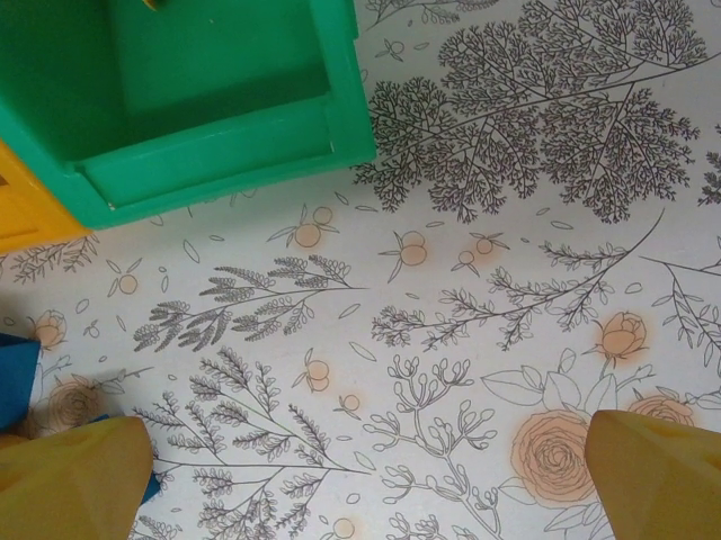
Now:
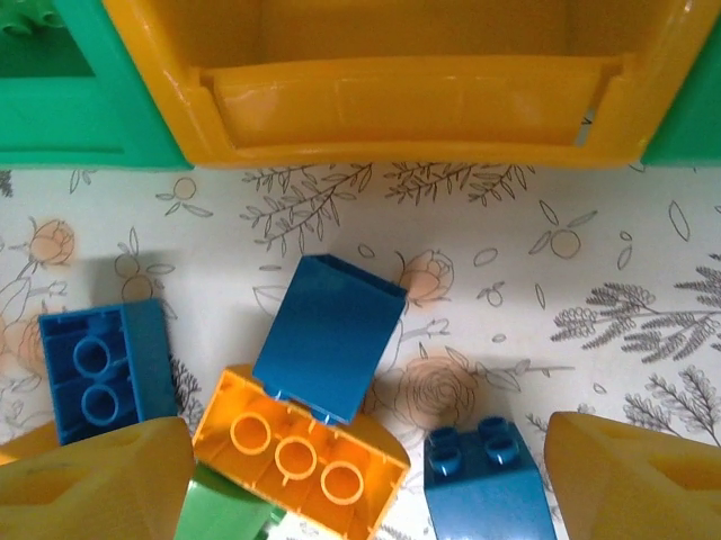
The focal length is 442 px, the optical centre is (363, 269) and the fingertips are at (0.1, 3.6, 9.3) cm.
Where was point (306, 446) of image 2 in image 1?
out of view
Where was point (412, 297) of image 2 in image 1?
[44, 345]
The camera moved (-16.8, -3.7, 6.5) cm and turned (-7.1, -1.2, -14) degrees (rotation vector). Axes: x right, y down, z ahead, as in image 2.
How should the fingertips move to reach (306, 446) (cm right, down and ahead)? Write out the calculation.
In image 1: out of view, so can't triangulate
Depth ≈ 13.4 cm
Right of the camera = (x - centre x) * depth / focal length = (306 - 363) * 13.4 / 442 = -1.7 cm
Down from the camera = (y - centre y) * depth / focal length = (446 - 269) * 13.4 / 442 = 5.4 cm
Offset = (right, down, depth) - fingertips = (-1.7, 5.4, 13.4) - (0.1, 3.6, 9.3) = (-1.8, 1.8, 4.1) cm
If I closed now, would that point be between the fingertips? no
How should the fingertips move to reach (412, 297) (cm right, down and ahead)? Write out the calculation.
In image 1: (44, 345)
Lens distortion: small
Corrected for the turn = (44, 345) rotated by (7.1, 1.2, 14) degrees = (57, 213)
Parallax in x = 57 - 412 = -355 px
Pixels from centre = 57 - 363 = -306 px
Depth = (focal length * move right - pixels from centre * move ahead) / parallax = (442 * (-16.8) - (-306) * 6.5) / (-355) = (-7425.6 - (-1989)) / (-355) = -5436.6 / (-355) = 15.3 cm
Right of the camera = (x - centre x) * depth / focal length = (412 - 363) * 15.3 / 442 = 1.7 cm
Down from the camera = (y - centre y) * depth / focal length = (297 - 269) * 15.3 / 442 = 1.0 cm
Offset = (right, down, depth) - fingertips = (1.7, 1.0, 15.3) - (0.1, 3.6, 9.3) = (1.6, -2.6, 6.0) cm
If I closed now, would that point be between the fingertips? no
